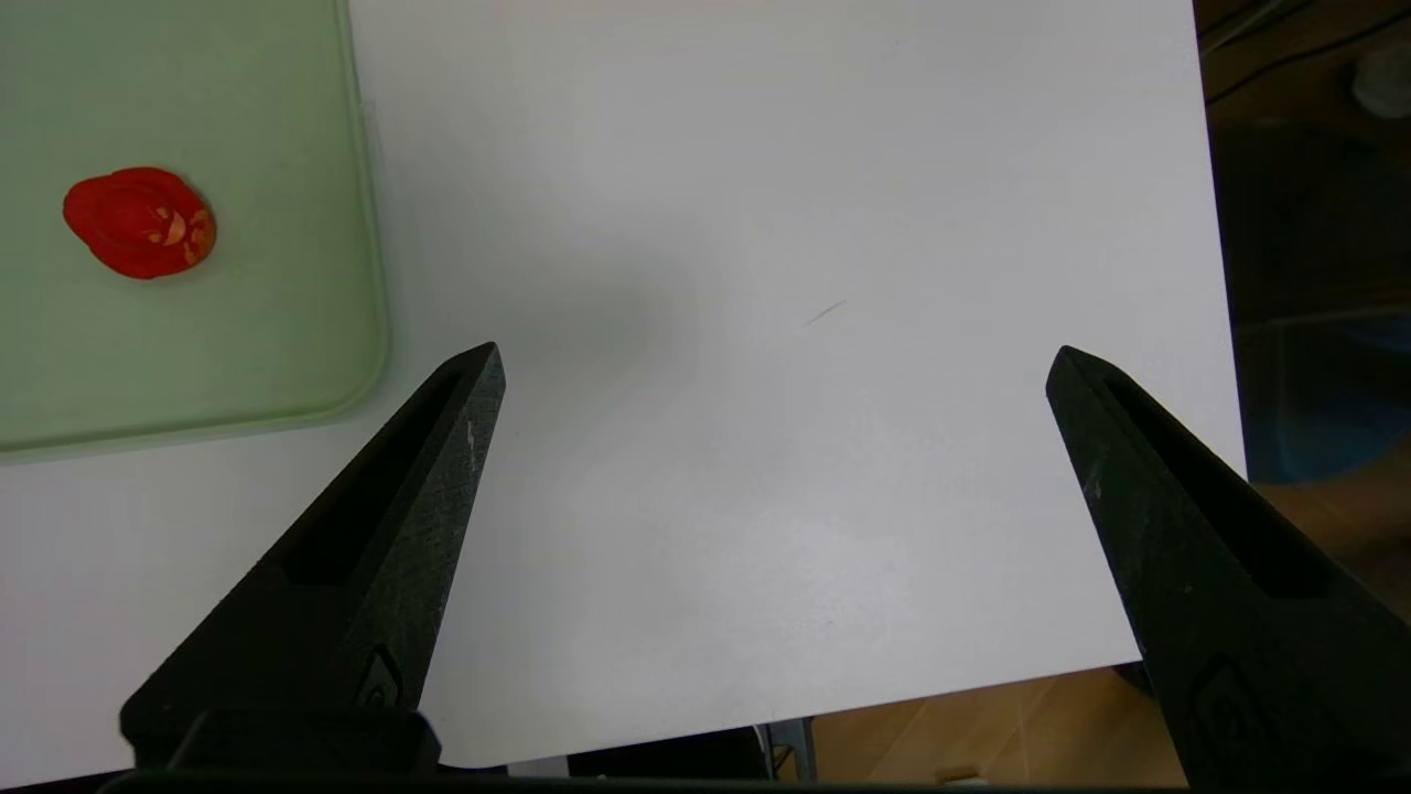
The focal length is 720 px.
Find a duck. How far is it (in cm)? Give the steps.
Pixel: (138, 220)
Endpoints: (125, 168), (155, 278)
Span in the image = sqrt((155 - 125)**2 + (278 - 168)**2) = 114 px
True span ~ 4.6 cm
Distance = focal length * true span / span in the image = 720 * 4.6 / 114 = 29.1 cm
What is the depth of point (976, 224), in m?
0.347
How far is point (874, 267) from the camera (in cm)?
34.2
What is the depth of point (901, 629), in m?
0.343
